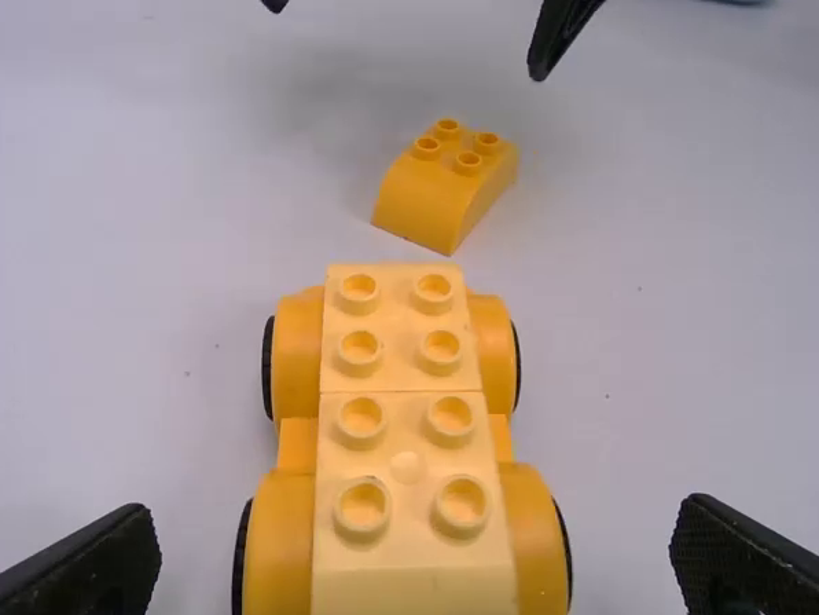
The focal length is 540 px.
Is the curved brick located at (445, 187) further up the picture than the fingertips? yes
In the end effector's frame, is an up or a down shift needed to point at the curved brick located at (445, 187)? up
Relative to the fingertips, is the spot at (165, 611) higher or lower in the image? lower
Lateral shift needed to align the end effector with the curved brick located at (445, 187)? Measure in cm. right by 1.1cm
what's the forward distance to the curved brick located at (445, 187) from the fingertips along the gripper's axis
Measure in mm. 114mm
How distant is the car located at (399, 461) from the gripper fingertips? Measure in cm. 1.3cm
